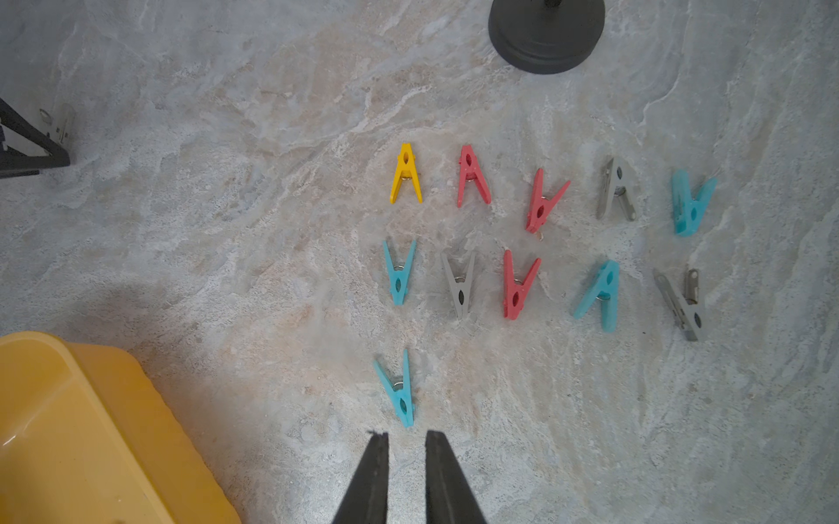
Query: The red clothespin at pixel (540, 204) closer than 4 inches to the fingertips?
Result: Nope.
Query: In this wrist-cam shot, is the yellow storage box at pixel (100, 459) right of the fingers?
Result: Nope.
Query: Which direction along the image's vertical axis must the gripper shift to point at the yellow storage box? Reply in plain English.
Result: Down from the camera's view.
Query: What is the remaining forward travel for the fingers to reach the yellow storage box? Use inches. Reply in plain English.
Result: About 3.8 inches.
